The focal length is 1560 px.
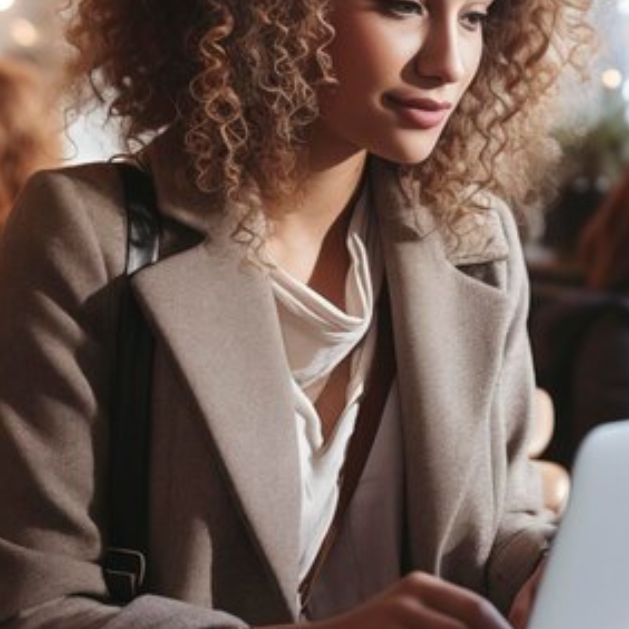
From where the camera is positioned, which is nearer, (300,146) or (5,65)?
(300,146)

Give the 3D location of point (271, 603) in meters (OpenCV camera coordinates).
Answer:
(-0.03, 0.22, 1.24)

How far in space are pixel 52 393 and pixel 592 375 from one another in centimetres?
188

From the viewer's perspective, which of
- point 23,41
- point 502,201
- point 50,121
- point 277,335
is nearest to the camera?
point 277,335

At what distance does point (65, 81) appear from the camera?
146 cm

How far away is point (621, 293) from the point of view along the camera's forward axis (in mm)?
3073

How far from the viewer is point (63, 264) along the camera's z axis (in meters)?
1.21

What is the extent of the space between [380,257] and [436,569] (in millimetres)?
279

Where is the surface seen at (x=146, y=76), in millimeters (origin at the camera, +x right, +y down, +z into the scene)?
(-145, -205, 1352)

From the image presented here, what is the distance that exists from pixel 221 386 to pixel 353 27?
0.31 meters

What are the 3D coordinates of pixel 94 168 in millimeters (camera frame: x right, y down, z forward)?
(-177, -118, 1277)

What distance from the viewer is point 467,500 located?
1340mm

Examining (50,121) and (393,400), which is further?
(50,121)

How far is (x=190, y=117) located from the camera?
131cm

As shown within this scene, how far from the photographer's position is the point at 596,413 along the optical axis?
9.53 feet

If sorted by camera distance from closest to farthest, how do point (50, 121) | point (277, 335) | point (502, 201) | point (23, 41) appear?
point (277, 335), point (502, 201), point (50, 121), point (23, 41)

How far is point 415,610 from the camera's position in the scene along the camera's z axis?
98cm

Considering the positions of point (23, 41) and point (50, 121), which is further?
point (23, 41)

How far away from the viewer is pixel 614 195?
3.14 meters

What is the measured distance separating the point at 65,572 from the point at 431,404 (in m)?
0.33

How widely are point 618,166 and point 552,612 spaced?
372cm

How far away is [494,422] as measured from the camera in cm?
139

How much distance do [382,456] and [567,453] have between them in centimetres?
190
